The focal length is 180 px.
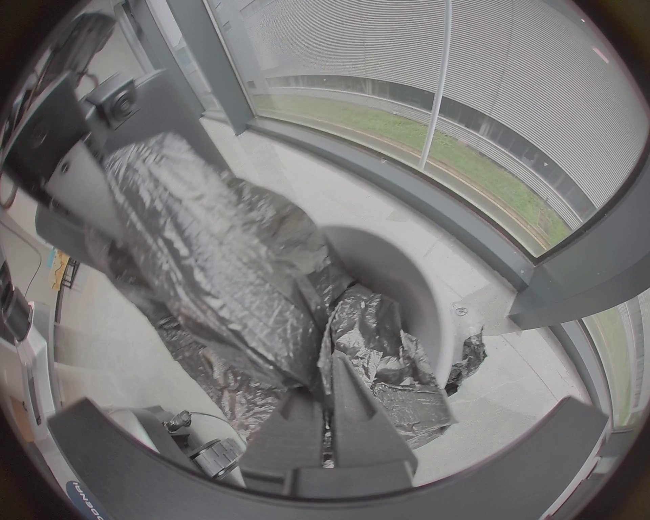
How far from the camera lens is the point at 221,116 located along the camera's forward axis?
110.5 cm

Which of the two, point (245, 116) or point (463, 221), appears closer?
point (463, 221)

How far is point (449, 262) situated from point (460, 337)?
0.188m

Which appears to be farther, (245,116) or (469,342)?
(245,116)

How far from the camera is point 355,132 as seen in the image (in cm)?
50.3

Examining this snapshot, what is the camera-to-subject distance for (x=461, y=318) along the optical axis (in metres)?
0.270

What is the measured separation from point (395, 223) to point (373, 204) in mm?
87

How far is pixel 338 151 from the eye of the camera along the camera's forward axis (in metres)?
0.535

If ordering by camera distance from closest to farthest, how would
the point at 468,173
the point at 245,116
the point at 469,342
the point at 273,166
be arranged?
the point at 469,342, the point at 468,173, the point at 273,166, the point at 245,116

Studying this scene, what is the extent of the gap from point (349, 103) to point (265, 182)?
0.397 metres

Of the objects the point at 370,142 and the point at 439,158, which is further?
the point at 370,142

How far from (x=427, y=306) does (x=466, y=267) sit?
0.332 meters

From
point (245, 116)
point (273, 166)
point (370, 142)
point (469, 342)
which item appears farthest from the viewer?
point (245, 116)

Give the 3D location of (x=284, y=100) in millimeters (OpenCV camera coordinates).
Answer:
(-173, -692, 582)

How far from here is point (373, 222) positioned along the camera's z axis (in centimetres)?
46.0

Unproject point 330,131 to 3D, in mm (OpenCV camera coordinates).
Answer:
(21, -489, 575)

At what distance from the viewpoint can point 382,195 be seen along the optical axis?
486mm

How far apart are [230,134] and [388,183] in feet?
3.601

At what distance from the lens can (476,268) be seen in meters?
0.356

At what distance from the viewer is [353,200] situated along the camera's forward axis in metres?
0.496

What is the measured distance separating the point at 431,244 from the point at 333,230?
1.101ft

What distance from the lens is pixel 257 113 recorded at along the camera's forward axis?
2.635 ft

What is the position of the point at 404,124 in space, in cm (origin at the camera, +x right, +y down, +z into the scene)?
(20.7, -35.4, 36.2)
